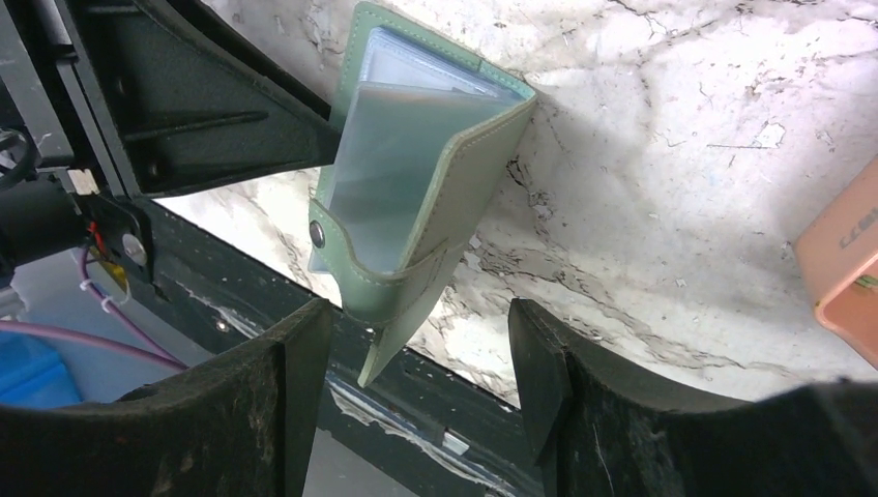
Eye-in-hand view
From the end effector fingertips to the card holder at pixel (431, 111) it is 3 inches.
